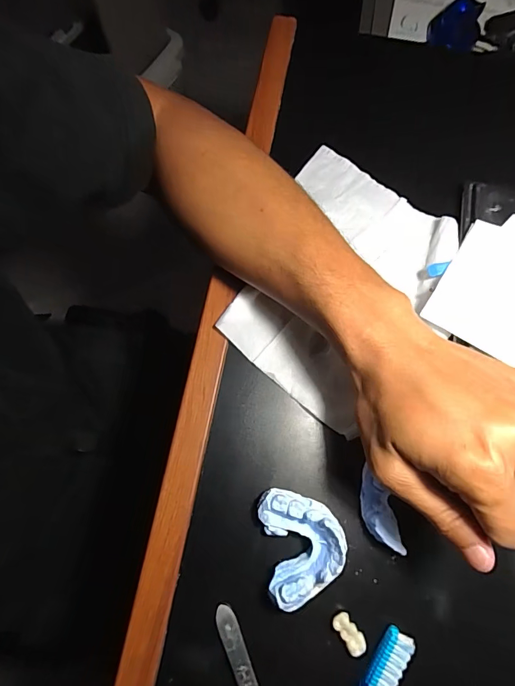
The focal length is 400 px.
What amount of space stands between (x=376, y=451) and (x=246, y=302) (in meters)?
0.147

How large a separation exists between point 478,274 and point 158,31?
1022 mm

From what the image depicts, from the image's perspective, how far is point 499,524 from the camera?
183mm

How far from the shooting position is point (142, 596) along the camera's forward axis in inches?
9.97

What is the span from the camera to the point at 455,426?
0.189 meters

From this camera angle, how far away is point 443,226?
0.307 m

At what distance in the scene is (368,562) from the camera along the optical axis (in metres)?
0.266

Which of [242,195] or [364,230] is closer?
[242,195]

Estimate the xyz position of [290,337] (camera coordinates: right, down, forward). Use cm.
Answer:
(2.5, -0.4, 30.3)

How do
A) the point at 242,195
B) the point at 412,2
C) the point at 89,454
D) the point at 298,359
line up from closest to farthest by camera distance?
the point at 242,195 → the point at 298,359 → the point at 89,454 → the point at 412,2

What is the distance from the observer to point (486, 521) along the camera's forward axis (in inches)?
7.31

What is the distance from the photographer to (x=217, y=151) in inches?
10.38

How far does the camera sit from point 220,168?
26.2 centimetres

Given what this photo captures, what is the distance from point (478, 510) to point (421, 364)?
0.242 feet

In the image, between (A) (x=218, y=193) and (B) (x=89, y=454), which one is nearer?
(A) (x=218, y=193)

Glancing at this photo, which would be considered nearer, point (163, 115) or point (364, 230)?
point (163, 115)

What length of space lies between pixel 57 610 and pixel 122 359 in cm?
30.6

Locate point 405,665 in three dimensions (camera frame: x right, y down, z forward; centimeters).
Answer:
(9.0, 19.6, 24.1)

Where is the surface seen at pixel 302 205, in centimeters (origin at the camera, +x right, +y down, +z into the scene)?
(2.9, -8.9, 25.7)

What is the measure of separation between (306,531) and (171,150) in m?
0.270

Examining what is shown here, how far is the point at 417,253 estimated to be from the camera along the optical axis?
320 millimetres

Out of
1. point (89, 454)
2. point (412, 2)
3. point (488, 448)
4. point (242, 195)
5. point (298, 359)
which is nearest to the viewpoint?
point (488, 448)

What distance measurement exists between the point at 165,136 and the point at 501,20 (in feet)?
2.079
